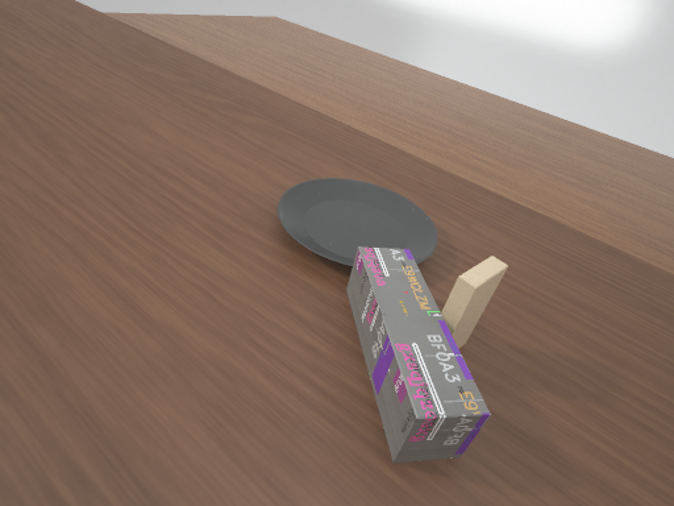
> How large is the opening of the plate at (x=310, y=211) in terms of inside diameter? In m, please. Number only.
0.164
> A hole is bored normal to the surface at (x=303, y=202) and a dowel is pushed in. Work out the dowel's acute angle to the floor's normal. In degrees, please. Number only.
24
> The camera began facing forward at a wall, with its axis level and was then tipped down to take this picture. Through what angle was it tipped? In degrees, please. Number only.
36
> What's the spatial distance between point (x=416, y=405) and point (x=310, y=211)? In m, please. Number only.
0.266
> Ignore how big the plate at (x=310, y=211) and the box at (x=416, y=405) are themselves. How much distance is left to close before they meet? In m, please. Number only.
0.009
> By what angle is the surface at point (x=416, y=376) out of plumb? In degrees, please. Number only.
90
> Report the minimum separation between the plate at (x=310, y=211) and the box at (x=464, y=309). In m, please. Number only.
0.068
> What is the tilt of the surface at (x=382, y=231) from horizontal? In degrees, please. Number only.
0
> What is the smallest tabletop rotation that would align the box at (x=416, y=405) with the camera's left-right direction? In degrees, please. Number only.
80
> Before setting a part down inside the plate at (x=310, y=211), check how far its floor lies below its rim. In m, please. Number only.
0.013
